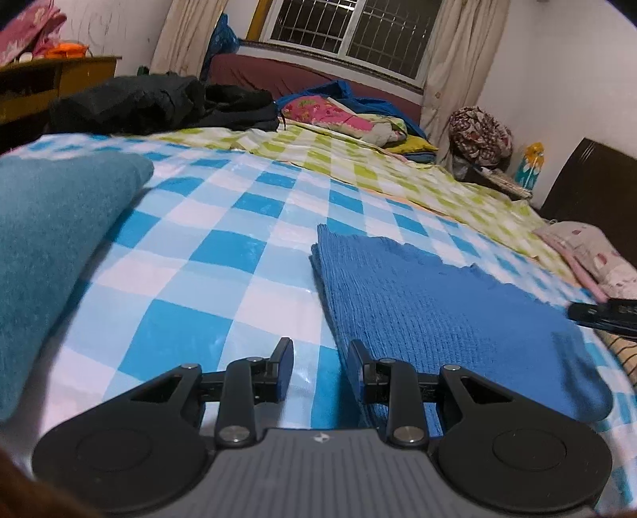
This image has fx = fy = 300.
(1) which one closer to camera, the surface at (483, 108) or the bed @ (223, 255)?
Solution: the bed @ (223, 255)
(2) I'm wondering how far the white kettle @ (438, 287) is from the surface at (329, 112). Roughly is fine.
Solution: no white kettle in this image
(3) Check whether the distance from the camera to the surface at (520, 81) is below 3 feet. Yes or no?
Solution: no
